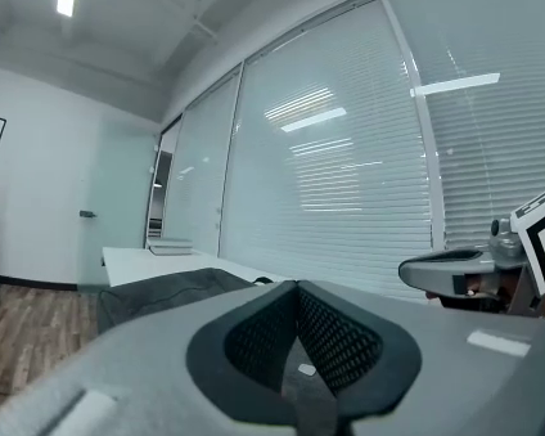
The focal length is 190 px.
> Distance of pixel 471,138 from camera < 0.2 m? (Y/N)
N
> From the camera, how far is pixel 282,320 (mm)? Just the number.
100
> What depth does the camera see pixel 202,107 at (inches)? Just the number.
70.3
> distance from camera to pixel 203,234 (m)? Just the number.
1.399
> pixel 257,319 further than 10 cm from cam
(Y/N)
N
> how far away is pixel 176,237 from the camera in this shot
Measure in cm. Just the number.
177.0
